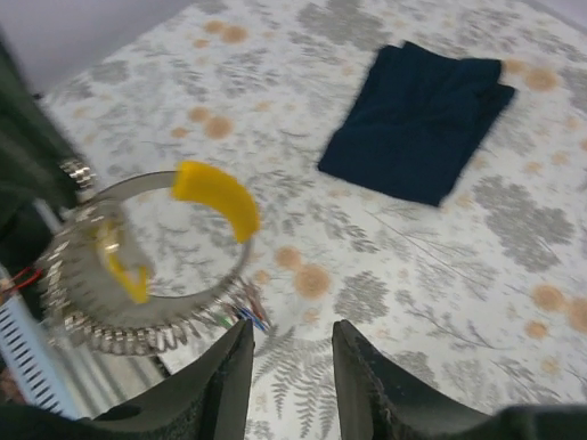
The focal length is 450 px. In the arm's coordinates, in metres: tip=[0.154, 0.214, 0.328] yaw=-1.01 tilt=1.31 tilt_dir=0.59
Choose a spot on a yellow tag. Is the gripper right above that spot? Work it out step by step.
Yellow tag: pixel (219, 198)
Going straight down, the gripper lands at: (335, 426)
Gap right in the picture ≈ -0.035 m
Gap up in the picture ≈ 0.065 m
Picture right, in the arm's axes = (cos(yaw), sin(yaw)) = (cos(-1.01), sin(-1.01)) = (0.532, -0.847)
Picture up, in the arm's axes = (-sin(yaw), cos(yaw)) = (0.847, 0.532)
Move = gap right × picture right + gap up × picture up = -0.035 × (0.532, -0.847) + 0.065 × (0.847, 0.532) = (0.036, 0.064) m
Target = tip + move = (0.154, 0.214) + (0.036, 0.064) = (0.190, 0.278) m
Length of the move = √(0.036² + 0.064²) = 0.073 m
Lined up (within 0.02 m)? 0.073 ≥ 0.02, so no
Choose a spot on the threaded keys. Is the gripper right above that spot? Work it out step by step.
Threaded keys: pixel (144, 333)
Going straight down, the gripper lands at: (335, 426)
Gap right in the picture ≈ -0.067 m
Gap up in the picture ≈ 0.009 m
Picture right, in the arm's axes = (cos(yaw), sin(yaw)) = (cos(-1.01), sin(-1.01)) = (0.532, -0.847)
Picture up, in the arm's axes = (-sin(yaw), cos(yaw)) = (0.847, 0.532)
Move = gap right × picture right + gap up × picture up = -0.067 × (0.532, -0.847) + 0.009 × (0.847, 0.532) = (-0.028, 0.062) m
Target = tip + move = (0.154, 0.214) + (-0.028, 0.062) = (0.126, 0.276) m
Length of the move = √((-0.028)² + 0.062²) = 0.068 m
Lined up (within 0.02 m)? 0.068 ≥ 0.02, so no
